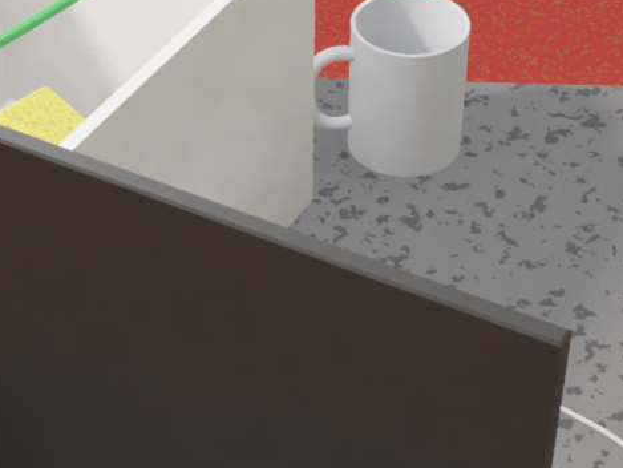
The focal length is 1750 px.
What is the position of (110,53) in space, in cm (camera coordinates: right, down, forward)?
(-14.0, -12.6, 122.4)

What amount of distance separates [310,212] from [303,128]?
7.1 centimetres

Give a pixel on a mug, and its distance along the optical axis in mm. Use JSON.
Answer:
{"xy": [400, 89], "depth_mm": 1194}

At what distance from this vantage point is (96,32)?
121.9 cm

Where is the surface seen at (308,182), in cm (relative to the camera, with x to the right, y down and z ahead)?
(-0.2, -3.5, 120.5)

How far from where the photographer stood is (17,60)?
4.184 feet

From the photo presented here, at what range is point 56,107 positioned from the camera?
104.4cm

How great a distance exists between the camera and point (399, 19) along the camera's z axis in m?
1.250

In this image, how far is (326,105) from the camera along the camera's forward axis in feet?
4.286

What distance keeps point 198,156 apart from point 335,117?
0.752 feet

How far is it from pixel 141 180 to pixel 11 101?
0.773m

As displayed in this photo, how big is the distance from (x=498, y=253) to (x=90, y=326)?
612 mm

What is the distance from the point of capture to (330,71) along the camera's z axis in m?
2.703

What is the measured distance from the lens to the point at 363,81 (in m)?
1.208

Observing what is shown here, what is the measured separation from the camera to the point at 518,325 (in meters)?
0.502
